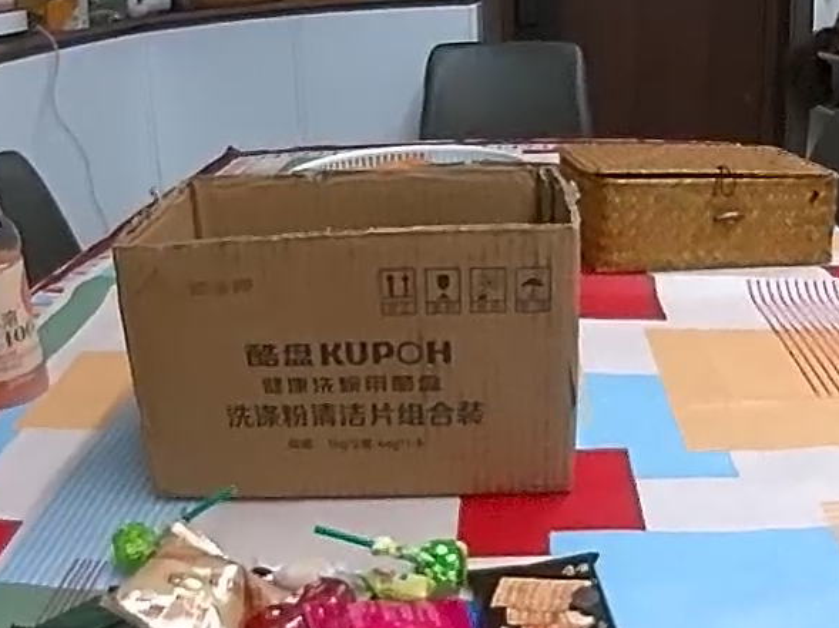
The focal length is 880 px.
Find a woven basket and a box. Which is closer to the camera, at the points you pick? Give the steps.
Woven basket: pixel (651, 204), depth ≈ 77.8 cm
Box: pixel (351, 333), depth ≈ 42.3 cm
Compare the depths: 42.3 < 77.8
Closer to the camera: box
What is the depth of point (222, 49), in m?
2.122
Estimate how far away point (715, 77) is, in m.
2.606
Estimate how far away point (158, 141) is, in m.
2.218
